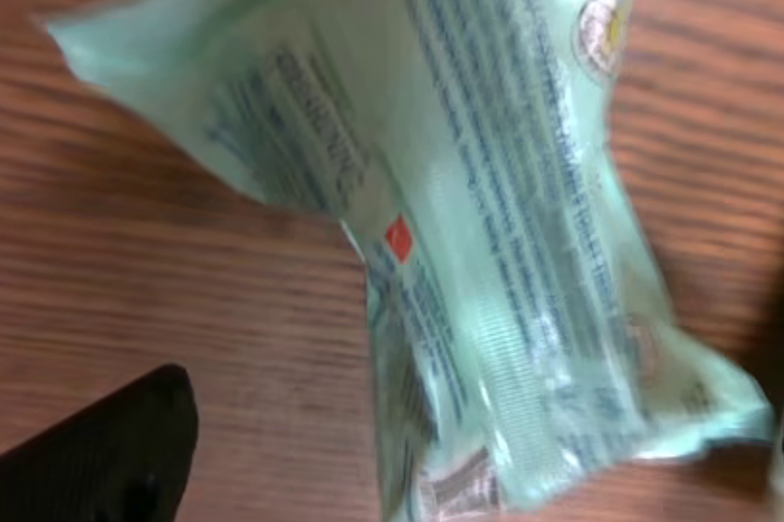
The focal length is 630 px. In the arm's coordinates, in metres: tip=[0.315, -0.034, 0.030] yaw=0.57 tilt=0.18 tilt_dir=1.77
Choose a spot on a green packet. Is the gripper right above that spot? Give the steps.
Green packet: pixel (373, 64)
Going straight down, the gripper lands at: (472, 383)
Offset right in the picture: about -0.013 m
Offset up in the picture: about 0.051 m
Picture right, in the arm's axes = (cos(yaw), sin(yaw)) = (cos(0.57), sin(0.57)) = (0.842, 0.540)
Picture up, in the arm's axes = (-sin(yaw), cos(yaw)) = (-0.540, 0.842)
Move = offset right * picture right + offset up * picture up = -0.013 * (0.842, 0.540) + 0.051 * (-0.540, 0.842) = (-0.038, 0.036) m
Goal = tip + move = (0.315, -0.034) + (-0.038, 0.036) = (0.277, 0.002) m
Length of the move = sqrt((-0.038)^2 + 0.036^2) = 0.052 m
Lined up (within 0.02 m)? 0.052 >= 0.02, so no
